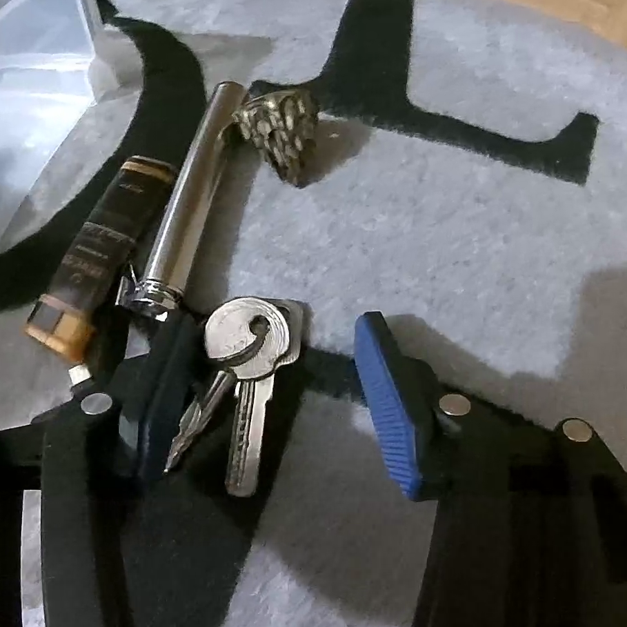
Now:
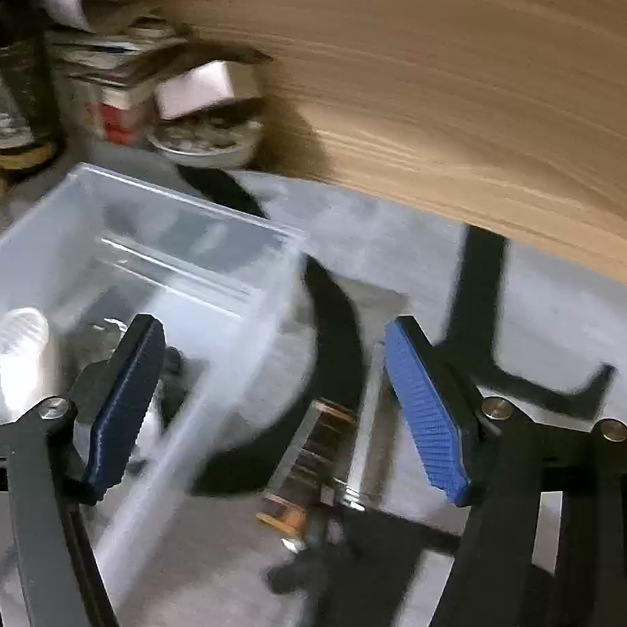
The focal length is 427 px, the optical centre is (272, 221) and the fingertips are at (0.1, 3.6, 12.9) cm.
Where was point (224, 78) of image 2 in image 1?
out of view
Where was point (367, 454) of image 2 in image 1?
[182, 219]
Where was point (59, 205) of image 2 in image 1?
out of view
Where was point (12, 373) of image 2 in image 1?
out of view
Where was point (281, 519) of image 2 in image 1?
[54, 331]
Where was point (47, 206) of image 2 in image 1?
out of view
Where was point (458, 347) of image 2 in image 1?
[350, 82]
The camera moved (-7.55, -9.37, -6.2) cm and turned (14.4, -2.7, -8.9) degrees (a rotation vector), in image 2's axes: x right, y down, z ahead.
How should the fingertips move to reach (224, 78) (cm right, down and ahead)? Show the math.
In image 1: out of view, so can't triangulate
Depth ≈ 34.5 cm
Right of the camera ≈ -4.1 cm
Down from the camera ≈ -12.1 cm
From the fingertips = (right, down, depth) − fingertips = (-4.1, -12.1, 34.5) − (0.1, 3.6, 12.9) = (-4.2, -15.7, 21.6) cm
Between the fingers? no
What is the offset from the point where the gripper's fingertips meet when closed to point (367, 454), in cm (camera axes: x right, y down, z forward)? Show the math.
In image 1: (182, 219)
Lens distortion: too large to triangulate
Depth ≈ 20.7 cm
Right of the camera ≈ 5.3 cm
Down from the camera ≈ 13.0 cm
From the fingertips = (right, down, depth) − fingertips = (5.3, 13.0, 20.7) − (0.1, 3.6, 12.9) = (5.2, 9.4, 7.8) cm
Between the fingers? no
